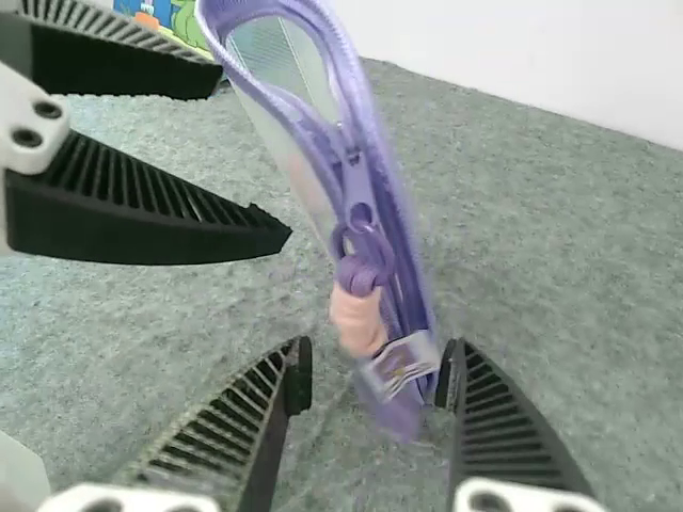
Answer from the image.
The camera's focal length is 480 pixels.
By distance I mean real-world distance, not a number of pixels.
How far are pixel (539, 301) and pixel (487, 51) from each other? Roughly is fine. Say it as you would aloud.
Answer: Twenty-nine centimetres
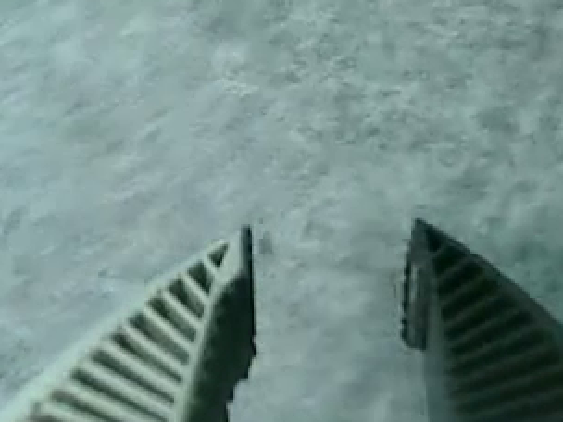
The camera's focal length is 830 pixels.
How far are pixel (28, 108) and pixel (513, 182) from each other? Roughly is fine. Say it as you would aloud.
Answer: Eleven centimetres
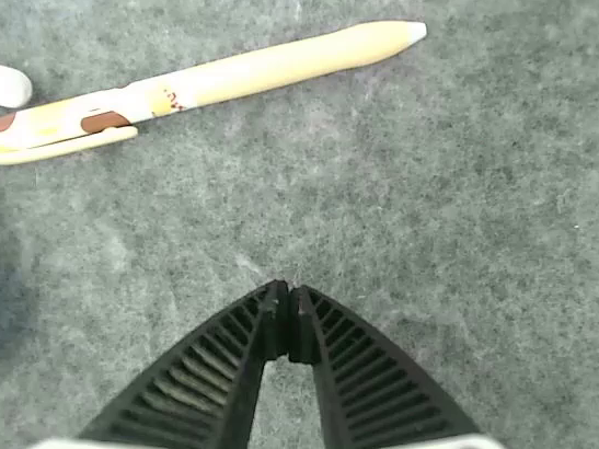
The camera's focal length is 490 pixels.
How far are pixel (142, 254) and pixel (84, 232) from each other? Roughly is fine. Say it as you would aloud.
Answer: Two centimetres
